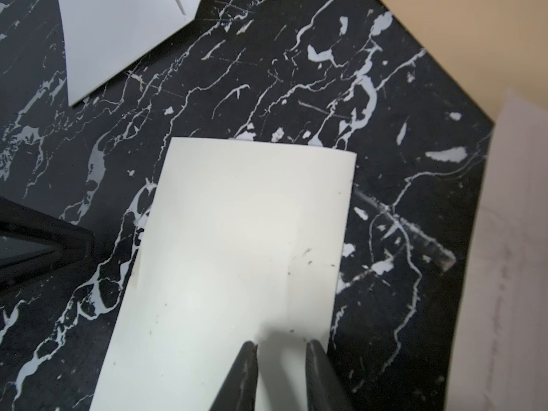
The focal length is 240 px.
1. Distance, please: fingertips to the lined peach letter sheet located at (542, 353). Give it in cm. Leave out the unit.
8.9
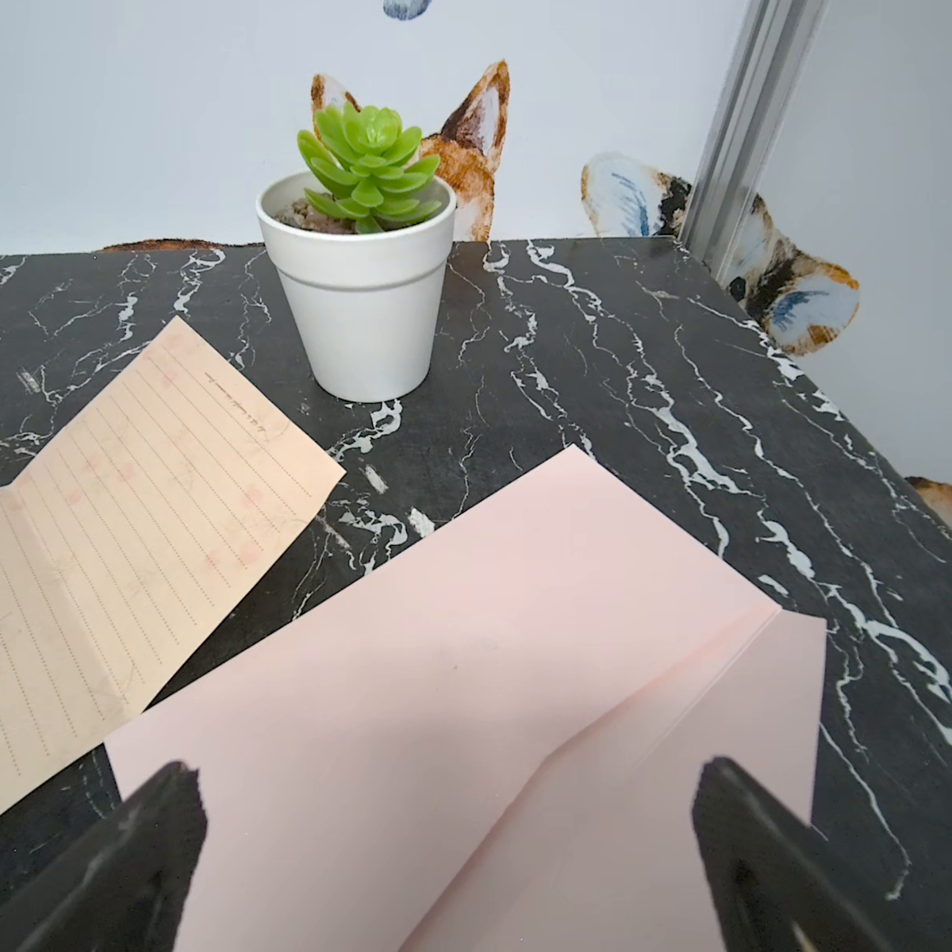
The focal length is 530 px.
2. Distance, please: fingertips to the lined peach letter sheet located at (57, 589). Give it in cm. Leave out the unit.
18.5
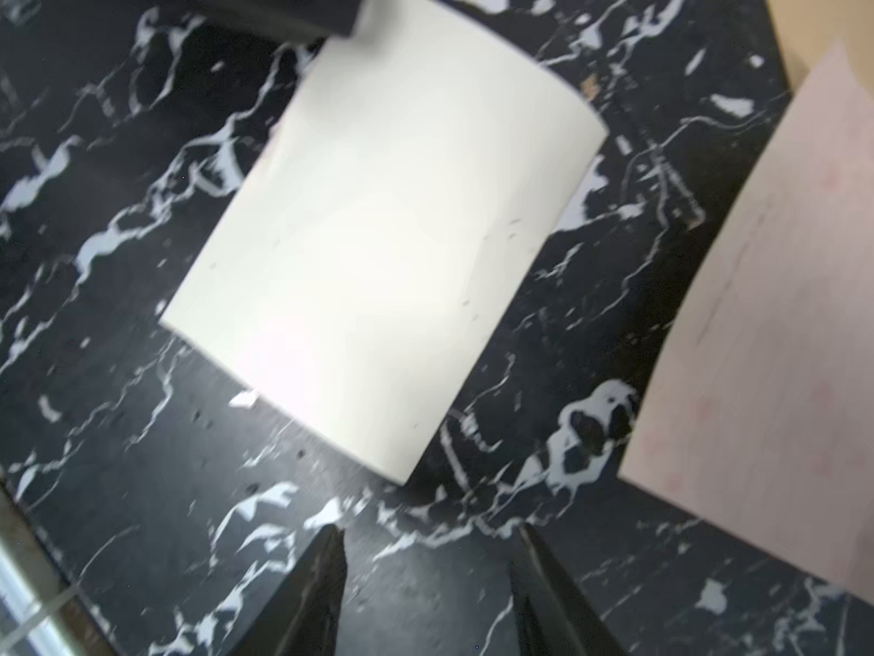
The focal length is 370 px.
3. Distance, please: fingertips to the lined peach letter sheet located at (802, 431). Give it in cm. Leave out the unit.
14.1
